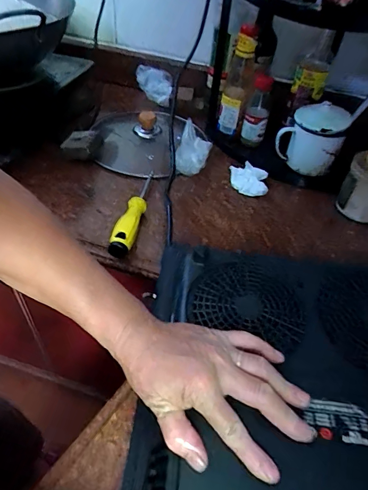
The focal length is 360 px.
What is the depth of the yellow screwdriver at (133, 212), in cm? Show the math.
Opposite edges: (151, 171), (119, 258)
Physical size parallel to the image plane ≈ 14.3 cm
Size in the image = sqrt((151 - 119)^2 + (258 - 171)^2) = 93 px
Depth = focal length * physical size / size in the image = 360 * 14.3 / 93 = 55.4 cm
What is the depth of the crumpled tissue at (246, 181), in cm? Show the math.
Opposite edges: (230, 175), (268, 175)
Physical size parallel to the image plane ≈ 6.8 cm
Size in the image = 268 - 230 = 38 px
Depth = focal length * physical size / size in the image = 360 * 6.8 / 38 = 64.4 cm
